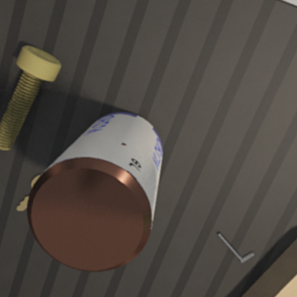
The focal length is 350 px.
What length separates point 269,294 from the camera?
0.296 m

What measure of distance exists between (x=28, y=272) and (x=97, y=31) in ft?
0.770

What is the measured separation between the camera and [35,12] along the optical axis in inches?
10.56

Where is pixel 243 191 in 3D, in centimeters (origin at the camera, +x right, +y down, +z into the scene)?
(8.1, 3.7, 29.7)

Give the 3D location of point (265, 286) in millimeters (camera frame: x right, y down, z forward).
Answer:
(102, 121, 307)

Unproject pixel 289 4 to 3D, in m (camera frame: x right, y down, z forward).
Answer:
(0.104, -0.106, 0.251)

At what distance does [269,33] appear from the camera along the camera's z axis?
25.8cm

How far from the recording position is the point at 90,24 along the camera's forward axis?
0.877ft

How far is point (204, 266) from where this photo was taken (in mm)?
322

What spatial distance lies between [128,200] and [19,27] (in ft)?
0.591

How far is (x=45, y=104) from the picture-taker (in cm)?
28.9

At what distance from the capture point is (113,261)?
18.5 cm

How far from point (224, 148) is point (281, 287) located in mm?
123

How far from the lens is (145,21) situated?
10.36 inches

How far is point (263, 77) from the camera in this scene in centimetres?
26.8
